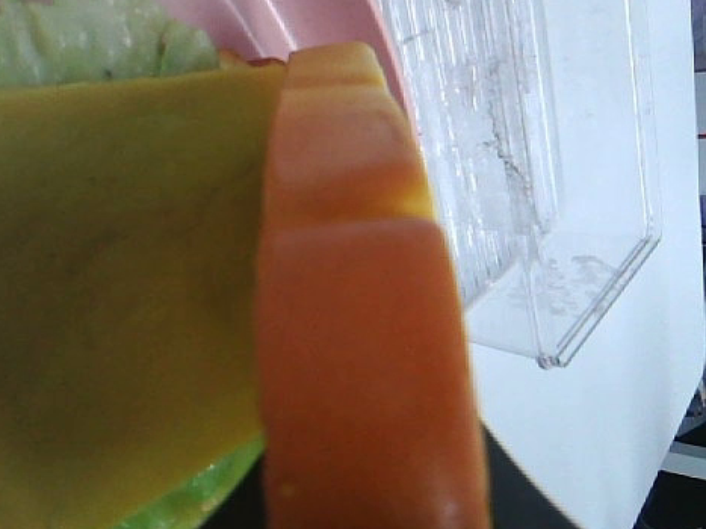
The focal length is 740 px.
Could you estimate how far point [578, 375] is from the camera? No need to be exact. 17 in, roughly.
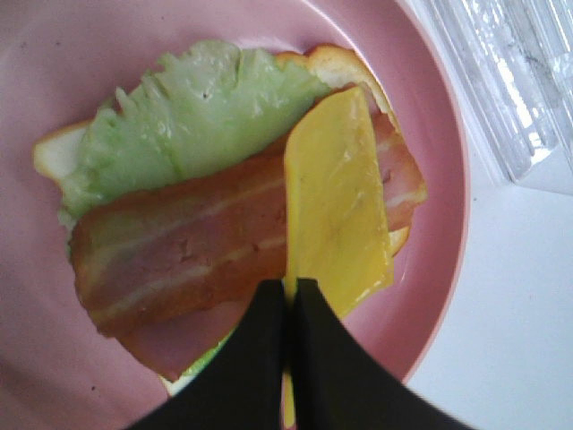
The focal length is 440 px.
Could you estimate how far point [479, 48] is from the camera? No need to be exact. 9 in, roughly.
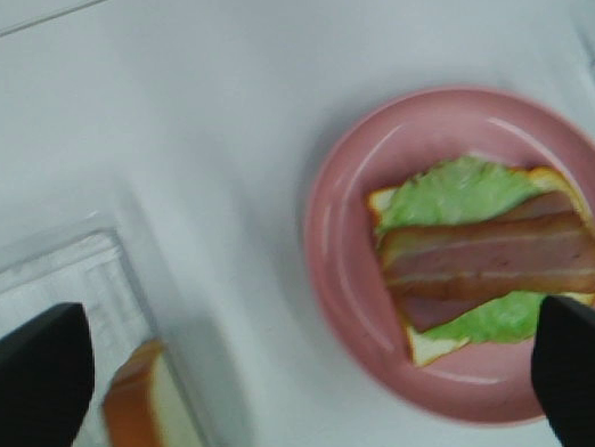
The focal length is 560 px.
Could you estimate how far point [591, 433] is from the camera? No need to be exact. 4 in, roughly.
